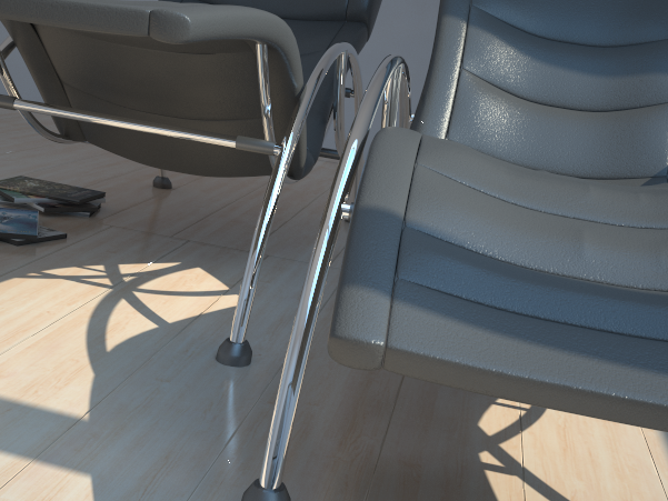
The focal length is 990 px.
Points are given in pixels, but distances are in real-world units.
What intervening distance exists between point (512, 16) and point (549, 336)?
1459 mm

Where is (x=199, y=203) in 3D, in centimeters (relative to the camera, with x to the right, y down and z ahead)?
(-49, -17, 361)

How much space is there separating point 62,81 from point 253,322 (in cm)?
80

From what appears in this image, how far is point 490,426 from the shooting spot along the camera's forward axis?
192 centimetres

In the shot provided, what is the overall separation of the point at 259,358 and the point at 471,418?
47 cm

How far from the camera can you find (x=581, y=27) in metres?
2.50

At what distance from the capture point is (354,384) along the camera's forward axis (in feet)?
6.64

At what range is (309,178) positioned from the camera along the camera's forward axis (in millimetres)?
4599

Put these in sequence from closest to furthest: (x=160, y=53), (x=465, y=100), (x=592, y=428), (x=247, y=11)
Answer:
1. (x=247, y=11)
2. (x=592, y=428)
3. (x=160, y=53)
4. (x=465, y=100)

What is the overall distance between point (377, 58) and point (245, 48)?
3.03m

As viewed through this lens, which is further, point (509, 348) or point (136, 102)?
point (136, 102)

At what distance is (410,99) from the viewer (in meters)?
2.47

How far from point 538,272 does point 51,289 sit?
4.46 ft

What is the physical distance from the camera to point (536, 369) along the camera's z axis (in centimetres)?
118

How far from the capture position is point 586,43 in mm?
2491

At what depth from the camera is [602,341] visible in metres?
1.25

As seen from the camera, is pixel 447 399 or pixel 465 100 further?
pixel 465 100

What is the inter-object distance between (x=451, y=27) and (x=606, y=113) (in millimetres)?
437

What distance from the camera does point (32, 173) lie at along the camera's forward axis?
3.69 meters

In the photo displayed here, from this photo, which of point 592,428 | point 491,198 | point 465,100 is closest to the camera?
point 491,198

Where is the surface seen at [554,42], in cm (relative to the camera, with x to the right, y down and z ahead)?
(56, -53, 249)

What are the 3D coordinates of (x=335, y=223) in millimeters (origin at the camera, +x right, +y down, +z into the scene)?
(2, -42, 1560)
